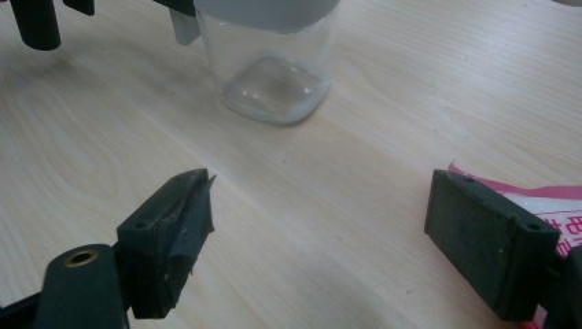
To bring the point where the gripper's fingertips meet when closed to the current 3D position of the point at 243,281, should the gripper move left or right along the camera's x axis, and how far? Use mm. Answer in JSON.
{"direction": "left", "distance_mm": 31}

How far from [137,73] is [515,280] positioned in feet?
0.868

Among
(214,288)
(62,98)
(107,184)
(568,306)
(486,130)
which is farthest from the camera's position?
(62,98)

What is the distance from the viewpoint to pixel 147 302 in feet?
0.215

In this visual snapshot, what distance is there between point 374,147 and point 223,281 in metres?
0.120

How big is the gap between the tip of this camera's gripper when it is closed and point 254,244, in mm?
61

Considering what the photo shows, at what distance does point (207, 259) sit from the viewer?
5.87 inches

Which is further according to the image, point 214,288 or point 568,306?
point 214,288

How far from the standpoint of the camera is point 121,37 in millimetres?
272

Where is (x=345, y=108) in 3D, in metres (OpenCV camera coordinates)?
(0.039, -0.040, 0.214)

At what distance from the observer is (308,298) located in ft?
0.453

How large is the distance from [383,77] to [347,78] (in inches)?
1.12

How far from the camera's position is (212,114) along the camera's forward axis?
0.210m

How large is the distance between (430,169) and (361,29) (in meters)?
0.162

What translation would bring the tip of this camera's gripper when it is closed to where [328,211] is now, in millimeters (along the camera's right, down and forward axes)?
(12, 20, 52)

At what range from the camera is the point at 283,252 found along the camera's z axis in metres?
0.151

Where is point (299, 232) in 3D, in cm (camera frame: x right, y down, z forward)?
(0.5, 3.6, 15.8)

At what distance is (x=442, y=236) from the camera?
0.093 metres

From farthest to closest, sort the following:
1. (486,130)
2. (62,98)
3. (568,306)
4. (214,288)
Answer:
(62,98), (486,130), (214,288), (568,306)

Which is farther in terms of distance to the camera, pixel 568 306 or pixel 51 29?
pixel 51 29

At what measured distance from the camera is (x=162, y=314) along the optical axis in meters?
0.067

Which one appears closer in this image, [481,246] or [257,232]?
[481,246]

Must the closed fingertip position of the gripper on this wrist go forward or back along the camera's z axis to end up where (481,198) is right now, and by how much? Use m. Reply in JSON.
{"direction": "back", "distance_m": 0.034}

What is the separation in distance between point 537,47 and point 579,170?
0.140 metres

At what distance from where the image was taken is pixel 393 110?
8.35 inches

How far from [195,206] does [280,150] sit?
11.3cm

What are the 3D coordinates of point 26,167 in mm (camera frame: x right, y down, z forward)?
(-163, 2, 183)
